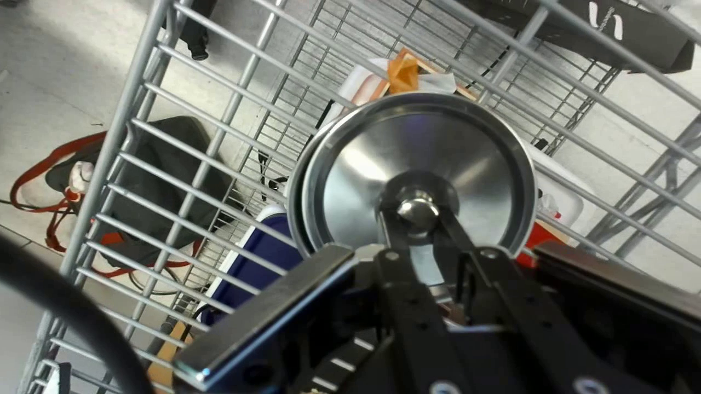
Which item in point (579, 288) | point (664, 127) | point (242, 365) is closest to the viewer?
point (242, 365)

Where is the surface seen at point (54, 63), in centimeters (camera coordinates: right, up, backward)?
(-63.1, 28.7, -85.5)

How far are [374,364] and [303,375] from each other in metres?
0.023

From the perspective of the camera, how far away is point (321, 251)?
123 mm

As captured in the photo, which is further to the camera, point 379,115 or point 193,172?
point 193,172

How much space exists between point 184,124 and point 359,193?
0.814 meters

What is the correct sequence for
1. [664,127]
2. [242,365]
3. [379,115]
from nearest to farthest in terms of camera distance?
[242,365] < [379,115] < [664,127]

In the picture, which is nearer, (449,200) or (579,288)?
(579,288)

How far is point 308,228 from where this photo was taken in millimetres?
186

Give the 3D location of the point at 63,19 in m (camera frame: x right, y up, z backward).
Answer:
(-0.588, 0.367, -0.821)

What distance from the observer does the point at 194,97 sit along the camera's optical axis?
0.887 m

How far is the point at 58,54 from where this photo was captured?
0.848 meters

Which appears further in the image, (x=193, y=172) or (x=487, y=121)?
(x=193, y=172)

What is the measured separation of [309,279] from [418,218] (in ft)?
0.235

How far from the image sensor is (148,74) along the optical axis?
19.3 centimetres

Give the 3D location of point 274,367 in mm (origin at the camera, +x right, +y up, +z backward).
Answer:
(-16, -36, -86)

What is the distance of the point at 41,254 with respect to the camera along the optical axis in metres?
1.001

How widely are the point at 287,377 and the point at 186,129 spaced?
35.18 inches

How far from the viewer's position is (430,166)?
0.178 m

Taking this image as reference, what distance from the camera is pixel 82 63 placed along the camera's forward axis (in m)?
0.853

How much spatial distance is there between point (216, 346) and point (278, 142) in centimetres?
80.9

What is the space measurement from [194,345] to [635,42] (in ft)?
2.333

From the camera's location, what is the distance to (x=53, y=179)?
0.864 m
